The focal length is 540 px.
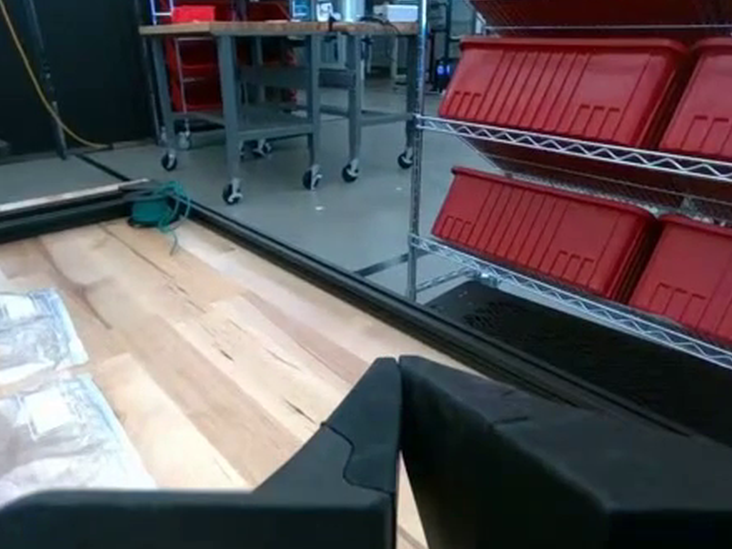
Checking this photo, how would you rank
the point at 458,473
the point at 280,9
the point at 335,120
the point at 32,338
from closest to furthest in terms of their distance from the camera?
the point at 458,473 < the point at 32,338 < the point at 280,9 < the point at 335,120

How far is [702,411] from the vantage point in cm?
58.7

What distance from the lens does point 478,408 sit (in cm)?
6.9

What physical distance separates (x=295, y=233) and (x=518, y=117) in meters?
1.732

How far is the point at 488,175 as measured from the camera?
1481 millimetres

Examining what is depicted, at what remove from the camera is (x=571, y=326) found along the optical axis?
2.468 ft

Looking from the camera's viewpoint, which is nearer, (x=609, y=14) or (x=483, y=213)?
(x=609, y=14)

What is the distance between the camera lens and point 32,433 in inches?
12.79

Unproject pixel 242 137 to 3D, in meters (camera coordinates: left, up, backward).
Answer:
(0.775, 0.854, -3.340)

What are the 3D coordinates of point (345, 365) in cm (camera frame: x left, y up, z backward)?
(1.6, -6.8, -40.1)

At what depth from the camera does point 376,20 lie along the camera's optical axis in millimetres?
2888

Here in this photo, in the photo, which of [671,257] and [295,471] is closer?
[295,471]

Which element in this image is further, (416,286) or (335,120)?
(335,120)

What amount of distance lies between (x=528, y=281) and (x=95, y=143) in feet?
13.628

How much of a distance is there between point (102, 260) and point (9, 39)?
171.68 inches

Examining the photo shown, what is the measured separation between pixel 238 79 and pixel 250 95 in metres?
0.324

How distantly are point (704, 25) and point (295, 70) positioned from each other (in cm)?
293.7

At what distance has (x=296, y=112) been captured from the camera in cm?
388.4

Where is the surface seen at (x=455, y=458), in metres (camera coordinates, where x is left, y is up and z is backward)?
(-0.011, -0.022, -0.066)

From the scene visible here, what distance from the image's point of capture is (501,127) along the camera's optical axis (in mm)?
1282

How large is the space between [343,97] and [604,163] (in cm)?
323.3

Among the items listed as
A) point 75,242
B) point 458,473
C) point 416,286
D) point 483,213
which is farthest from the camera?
point 416,286

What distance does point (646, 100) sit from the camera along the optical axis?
1059 mm
